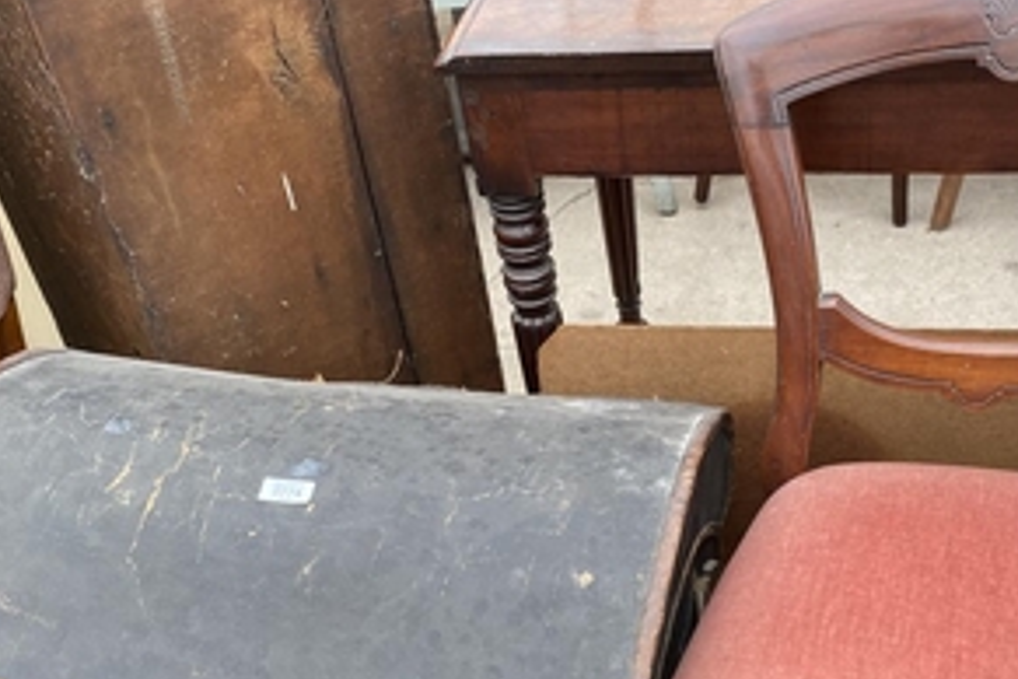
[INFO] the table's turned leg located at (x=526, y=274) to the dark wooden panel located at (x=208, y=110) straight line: 0.4 meters
